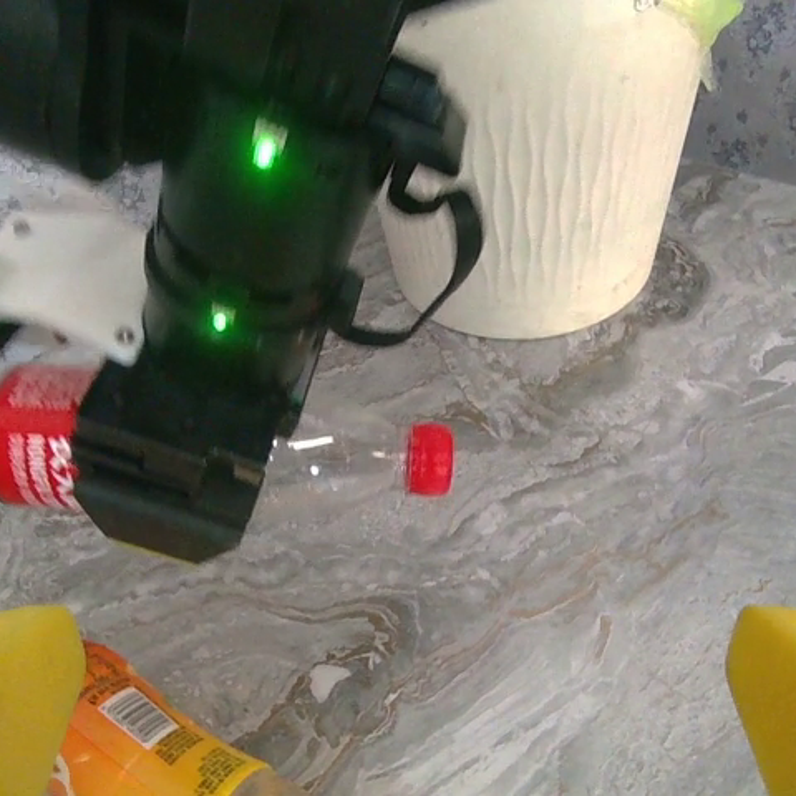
Straight-line range from the fingertips to the orange bottle near (138, 732): 250 mm.
